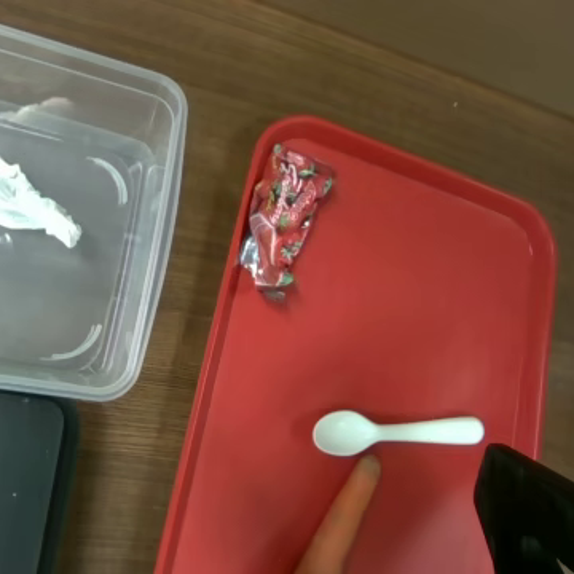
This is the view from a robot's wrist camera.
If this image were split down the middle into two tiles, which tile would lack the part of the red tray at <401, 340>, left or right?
Left.
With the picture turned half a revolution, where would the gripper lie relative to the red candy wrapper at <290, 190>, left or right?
Right.
